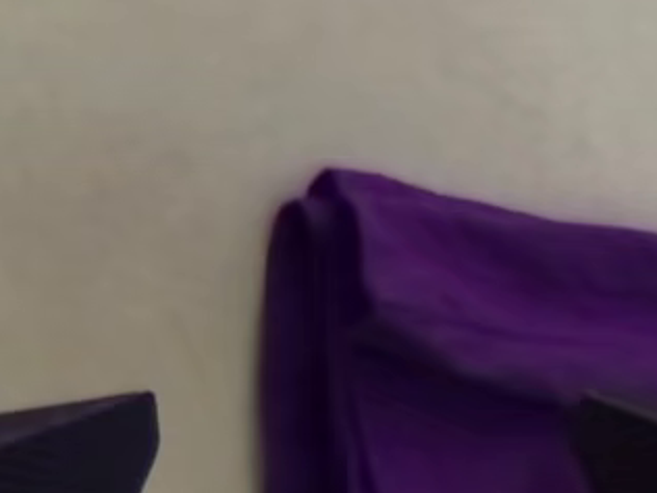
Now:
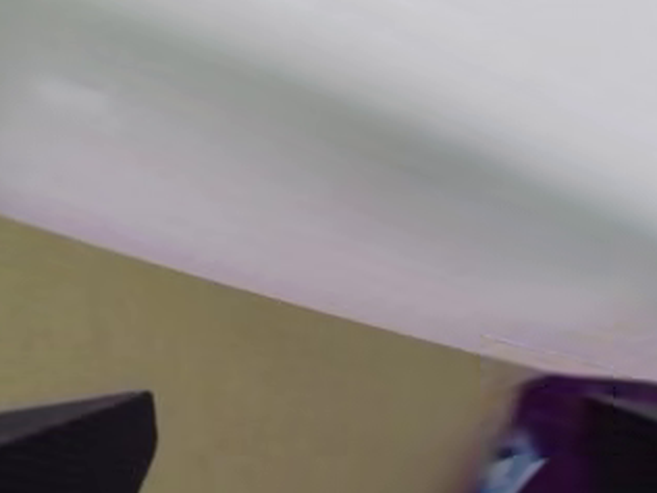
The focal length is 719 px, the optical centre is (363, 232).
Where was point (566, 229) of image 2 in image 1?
out of view
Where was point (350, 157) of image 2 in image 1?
out of view
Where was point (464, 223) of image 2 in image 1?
out of view
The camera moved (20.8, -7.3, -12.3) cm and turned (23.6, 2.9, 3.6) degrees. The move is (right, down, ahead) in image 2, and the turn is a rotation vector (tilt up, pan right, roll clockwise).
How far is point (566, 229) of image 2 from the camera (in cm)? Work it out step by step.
In image 1: out of view, so can't triangulate
Estimated depth ≈ 61.6 cm
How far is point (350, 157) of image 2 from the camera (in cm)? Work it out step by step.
In image 1: out of view, so can't triangulate
Estimated depth ≈ 52.3 cm
